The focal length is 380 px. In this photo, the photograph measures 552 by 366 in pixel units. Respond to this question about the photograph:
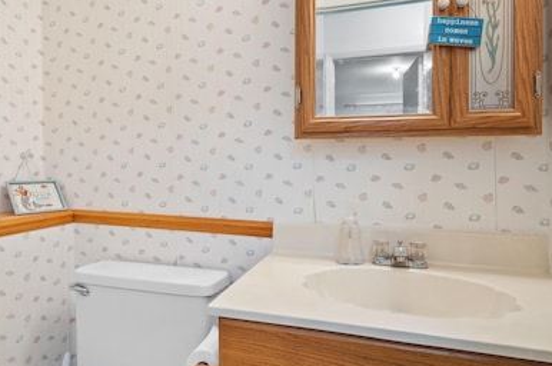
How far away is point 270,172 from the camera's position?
1.37 metres

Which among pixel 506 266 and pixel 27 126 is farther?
pixel 27 126

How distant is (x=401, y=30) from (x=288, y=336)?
0.91 m

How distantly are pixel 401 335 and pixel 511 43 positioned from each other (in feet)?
2.69

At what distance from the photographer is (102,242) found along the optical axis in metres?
1.58

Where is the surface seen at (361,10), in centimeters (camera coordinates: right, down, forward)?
(25, -53, 119)

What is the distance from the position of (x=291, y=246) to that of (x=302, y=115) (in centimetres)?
45

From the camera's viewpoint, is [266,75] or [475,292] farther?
[266,75]

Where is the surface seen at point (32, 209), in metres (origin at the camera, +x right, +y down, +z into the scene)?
(-0.99, 0.11, 1.48)

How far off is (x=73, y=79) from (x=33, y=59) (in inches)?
8.0

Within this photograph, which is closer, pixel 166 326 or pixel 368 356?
pixel 368 356

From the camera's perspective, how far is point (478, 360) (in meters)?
0.73

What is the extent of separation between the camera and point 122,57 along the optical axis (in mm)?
1510

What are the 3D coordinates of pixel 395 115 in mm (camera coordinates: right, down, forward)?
(343, -199, 1154)

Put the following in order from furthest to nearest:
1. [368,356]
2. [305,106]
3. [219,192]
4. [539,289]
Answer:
[219,192] → [305,106] → [539,289] → [368,356]

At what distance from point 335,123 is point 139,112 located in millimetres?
801

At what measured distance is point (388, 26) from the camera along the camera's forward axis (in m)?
1.17

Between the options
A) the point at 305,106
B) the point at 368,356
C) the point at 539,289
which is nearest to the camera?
the point at 368,356

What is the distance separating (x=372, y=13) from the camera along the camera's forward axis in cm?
119

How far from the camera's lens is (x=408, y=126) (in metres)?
1.13

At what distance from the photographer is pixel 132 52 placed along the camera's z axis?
1.50 m

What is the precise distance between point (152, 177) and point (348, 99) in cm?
81

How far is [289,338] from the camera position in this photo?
82 centimetres
